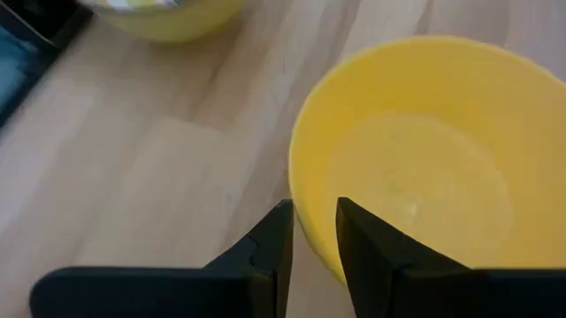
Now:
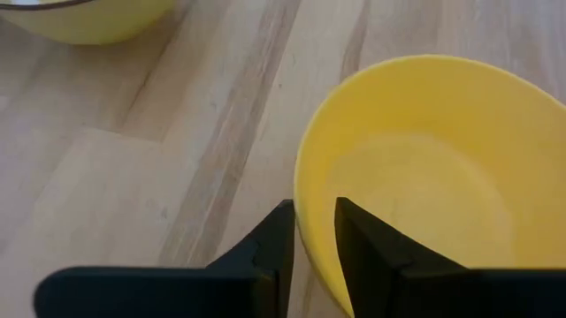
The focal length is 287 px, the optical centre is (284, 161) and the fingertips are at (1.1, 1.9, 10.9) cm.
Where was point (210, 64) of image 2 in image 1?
[274, 59]
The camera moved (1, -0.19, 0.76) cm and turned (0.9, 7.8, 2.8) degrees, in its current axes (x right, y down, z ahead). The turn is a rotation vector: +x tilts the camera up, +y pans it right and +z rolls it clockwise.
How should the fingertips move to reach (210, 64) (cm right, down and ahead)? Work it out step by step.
Match in image 1: (274, 59)
Lens distortion: small
With the camera's turn undone = (274, 59) rotated by (-0.9, -7.8, -2.8) degrees = (230, 64)
Shift in x = 230 - 210 = 20 px
Pixels from centre = 230 - 284 = -54 px
Depth = (focal length × move right - pixels from centre × move ahead) / shift = (287 × 1 - (-54) × 0.76) / 20 = (287 - (-41.04)) / 20 = 328.04 / 20 = 16.4 cm
Right of the camera = (x - centre x) × depth / focal length = (210 - 284) × 16.4 / 287 = -4.2 cm
Down from the camera = (y - centre y) × depth / focal length = (64 - 161) × 16.4 / 287 = -5.5 cm
From the fingertips = (right, down, depth) - fingertips = (-4.2, -5.5, 16.4) - (1.1, 1.9, 10.9) = (-5.3, -7.4, 5.5) cm
Between the fingers? no
